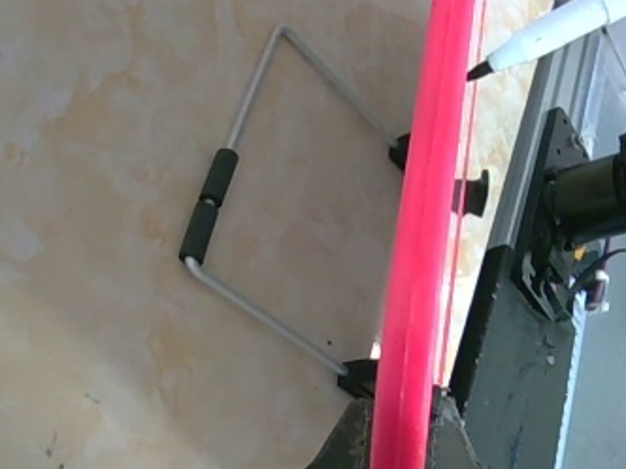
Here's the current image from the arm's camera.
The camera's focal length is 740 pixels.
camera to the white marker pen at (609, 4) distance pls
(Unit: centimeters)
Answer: From where the picture was taken, the white marker pen at (609, 4) is about 17.2 cm away.
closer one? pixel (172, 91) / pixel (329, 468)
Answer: Between pixel (329, 468) and pixel (172, 91), the nearer to the camera turns out to be pixel (329, 468).
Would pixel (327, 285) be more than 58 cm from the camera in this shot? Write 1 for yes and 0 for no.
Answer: 0
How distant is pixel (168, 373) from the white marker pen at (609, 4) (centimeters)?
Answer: From the white marker pen at (609, 4) to pixel (168, 373) it is 20.5 cm.
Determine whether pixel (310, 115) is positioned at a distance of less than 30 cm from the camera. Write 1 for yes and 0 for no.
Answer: 0
